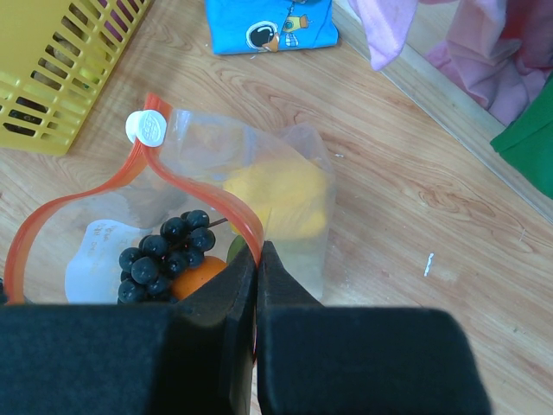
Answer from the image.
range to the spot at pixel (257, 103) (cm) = 41.0
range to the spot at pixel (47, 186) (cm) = 43.6
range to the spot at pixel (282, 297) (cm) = 8.3
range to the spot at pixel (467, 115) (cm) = 32.7
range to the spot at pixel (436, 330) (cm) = 3.2
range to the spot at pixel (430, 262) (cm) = 36.5
